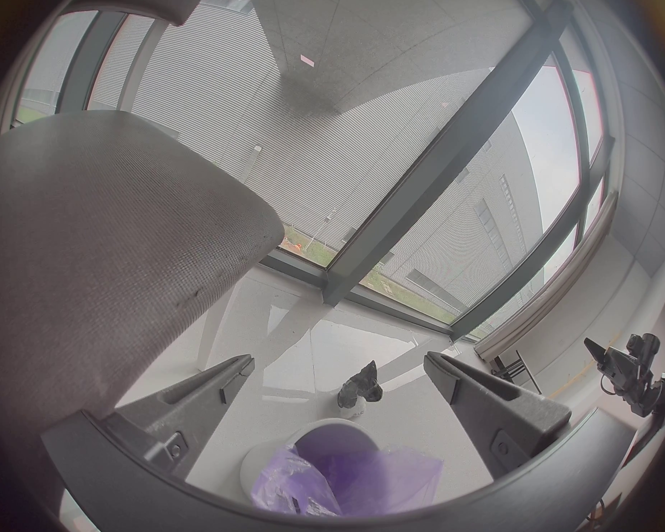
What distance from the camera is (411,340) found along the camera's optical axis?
40.00 inches

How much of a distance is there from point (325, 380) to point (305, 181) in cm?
66.3

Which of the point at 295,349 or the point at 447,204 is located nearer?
the point at 295,349

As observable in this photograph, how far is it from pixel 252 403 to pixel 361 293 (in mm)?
694

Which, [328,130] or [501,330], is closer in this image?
[328,130]

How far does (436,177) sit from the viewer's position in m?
0.508

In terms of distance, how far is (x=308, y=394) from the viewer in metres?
0.462

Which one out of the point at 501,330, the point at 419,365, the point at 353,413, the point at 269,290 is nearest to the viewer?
the point at 353,413

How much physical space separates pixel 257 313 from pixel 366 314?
0.558 metres

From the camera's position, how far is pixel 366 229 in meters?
0.715

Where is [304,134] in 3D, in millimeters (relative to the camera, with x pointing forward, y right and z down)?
(515, -89, -418)

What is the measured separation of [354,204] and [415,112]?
0.405 m

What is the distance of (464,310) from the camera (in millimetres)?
1337

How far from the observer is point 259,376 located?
417mm

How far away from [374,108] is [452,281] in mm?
1053

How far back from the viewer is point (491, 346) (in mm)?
1671

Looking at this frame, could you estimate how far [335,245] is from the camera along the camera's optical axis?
793mm

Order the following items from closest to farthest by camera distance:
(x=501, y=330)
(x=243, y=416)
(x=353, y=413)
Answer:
(x=243, y=416)
(x=353, y=413)
(x=501, y=330)

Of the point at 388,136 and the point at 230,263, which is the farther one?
the point at 388,136

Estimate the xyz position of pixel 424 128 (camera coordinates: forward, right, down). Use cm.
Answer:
(53.1, 33.2, -49.3)

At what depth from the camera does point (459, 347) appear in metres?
1.486

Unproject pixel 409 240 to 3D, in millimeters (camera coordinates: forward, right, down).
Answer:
(827, 359, -120)

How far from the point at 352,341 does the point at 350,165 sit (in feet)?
2.183
